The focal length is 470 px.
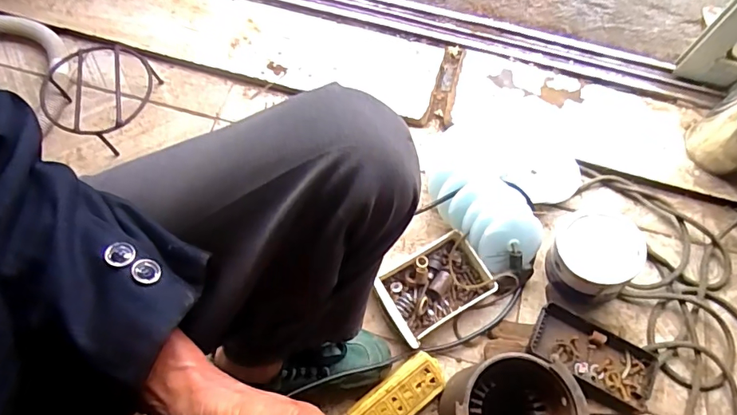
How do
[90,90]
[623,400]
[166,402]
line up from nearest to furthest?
[166,402], [623,400], [90,90]

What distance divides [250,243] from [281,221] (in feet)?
0.10

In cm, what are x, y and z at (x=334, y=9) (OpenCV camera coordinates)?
(-7.3, -42.3, 101.2)

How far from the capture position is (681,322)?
0.77 m

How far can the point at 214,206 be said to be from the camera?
0.33m

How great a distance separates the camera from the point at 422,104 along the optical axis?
0.92 metres

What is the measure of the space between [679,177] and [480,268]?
1.435 ft

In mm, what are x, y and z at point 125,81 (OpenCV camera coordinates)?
(-479, -249, 932)

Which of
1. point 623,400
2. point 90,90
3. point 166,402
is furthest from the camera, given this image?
point 90,90

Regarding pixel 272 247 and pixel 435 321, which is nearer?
pixel 272 247

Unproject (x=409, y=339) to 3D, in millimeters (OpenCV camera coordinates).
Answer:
(62, 198, 709)

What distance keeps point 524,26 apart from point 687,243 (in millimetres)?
532

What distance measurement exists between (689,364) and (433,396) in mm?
416

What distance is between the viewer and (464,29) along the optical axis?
98.1 cm

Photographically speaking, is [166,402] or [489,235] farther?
[489,235]

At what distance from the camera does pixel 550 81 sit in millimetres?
943

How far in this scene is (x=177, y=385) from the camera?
0.30 meters

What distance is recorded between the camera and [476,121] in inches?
34.63

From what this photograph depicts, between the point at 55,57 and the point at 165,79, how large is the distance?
228mm

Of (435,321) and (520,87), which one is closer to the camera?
(435,321)

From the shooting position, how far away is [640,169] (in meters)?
0.88

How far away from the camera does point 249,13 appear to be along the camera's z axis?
1014mm

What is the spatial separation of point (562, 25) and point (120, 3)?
3.098ft
